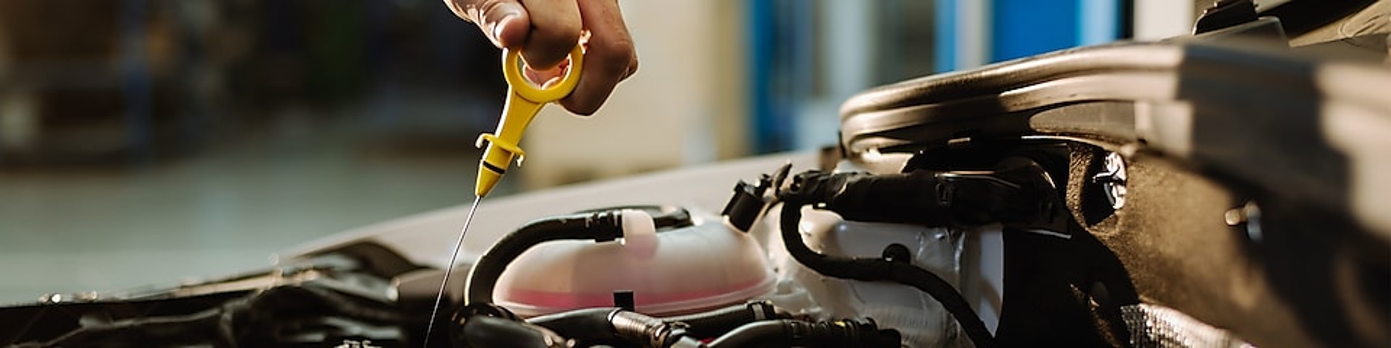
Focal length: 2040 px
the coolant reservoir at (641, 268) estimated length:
0.17 m.
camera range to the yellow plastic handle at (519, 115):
1.29 m.
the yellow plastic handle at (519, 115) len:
0.11 m.
